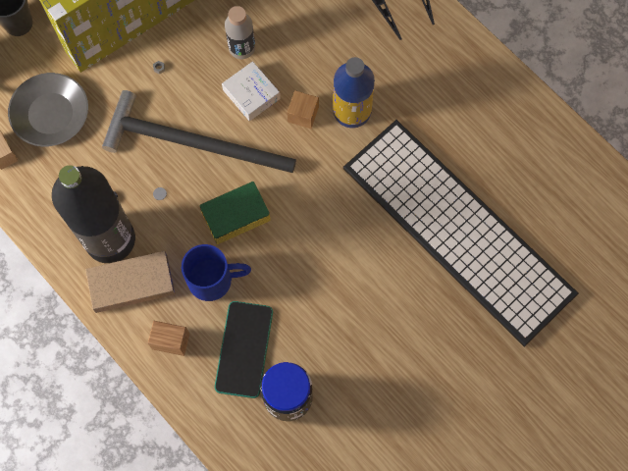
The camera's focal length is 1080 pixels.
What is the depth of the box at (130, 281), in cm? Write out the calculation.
Actual span ≈ 13.6 cm
Edge pixels: (89, 291), (170, 272)
Span in pixels = sqrt((170 - 89)^2 + (291 - 272)^2) = 83 px
Distance from the camera = focal length * actual span / span in pixels = 1080 * 13.6 / 83 = 177.0 cm
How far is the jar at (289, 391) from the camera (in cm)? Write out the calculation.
Actual span ≈ 8.0 cm
Edge pixels: (260, 391), (312, 391)
Span in pixels = 312 - 260 = 52 px
Distance from the camera = focal length * actual span / span in pixels = 1080 * 8.0 / 52 = 166.2 cm
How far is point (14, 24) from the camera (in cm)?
191.0
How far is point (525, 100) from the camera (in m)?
1.92
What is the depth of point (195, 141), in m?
1.88
